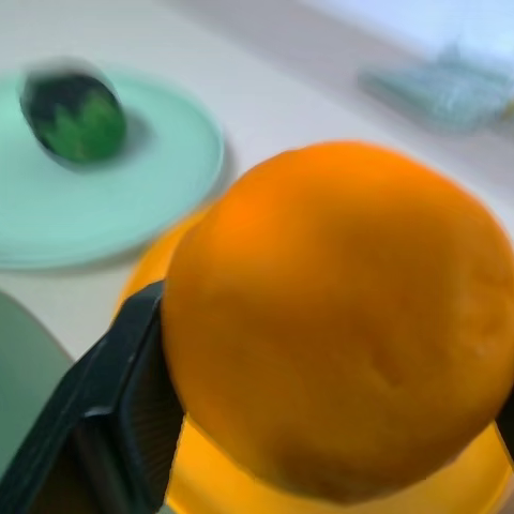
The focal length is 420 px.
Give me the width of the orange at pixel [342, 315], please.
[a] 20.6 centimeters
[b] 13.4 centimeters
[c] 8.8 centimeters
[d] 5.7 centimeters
[d]
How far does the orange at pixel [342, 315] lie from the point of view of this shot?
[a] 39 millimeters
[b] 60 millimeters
[b]
